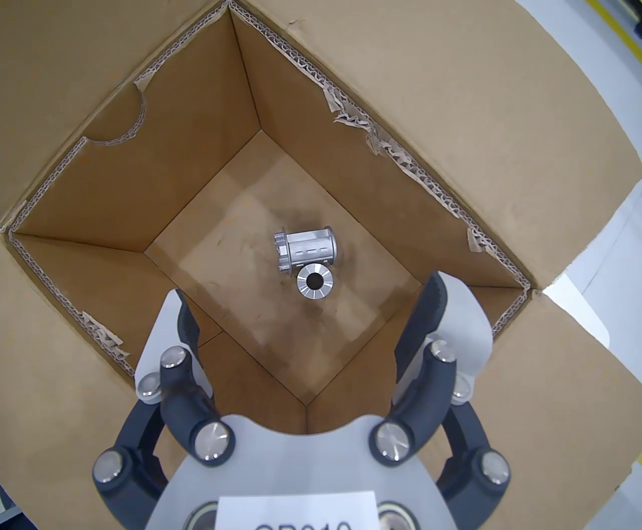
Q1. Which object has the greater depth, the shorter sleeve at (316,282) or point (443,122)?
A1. the shorter sleeve at (316,282)

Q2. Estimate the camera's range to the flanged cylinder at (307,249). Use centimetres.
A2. 26cm

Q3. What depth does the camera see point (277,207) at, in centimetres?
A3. 31cm

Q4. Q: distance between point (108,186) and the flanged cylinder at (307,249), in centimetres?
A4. 19cm

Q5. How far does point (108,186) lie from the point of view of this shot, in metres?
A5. 0.20m

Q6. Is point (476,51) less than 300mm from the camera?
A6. yes

